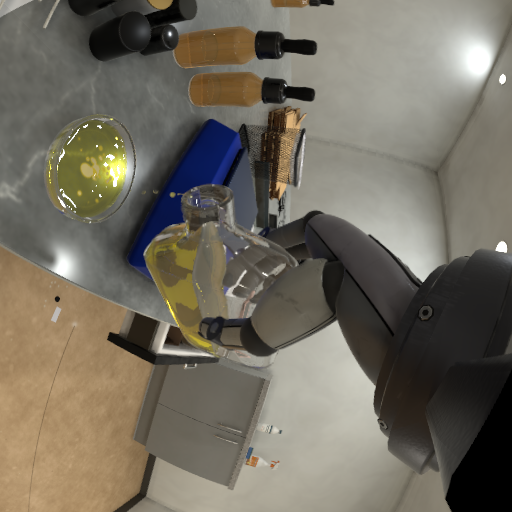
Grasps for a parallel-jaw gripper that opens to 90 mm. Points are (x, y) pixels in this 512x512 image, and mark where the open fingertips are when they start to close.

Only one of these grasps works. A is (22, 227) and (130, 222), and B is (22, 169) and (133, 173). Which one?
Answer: B

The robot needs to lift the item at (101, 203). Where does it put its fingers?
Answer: [[84, 237], [97, 98]]

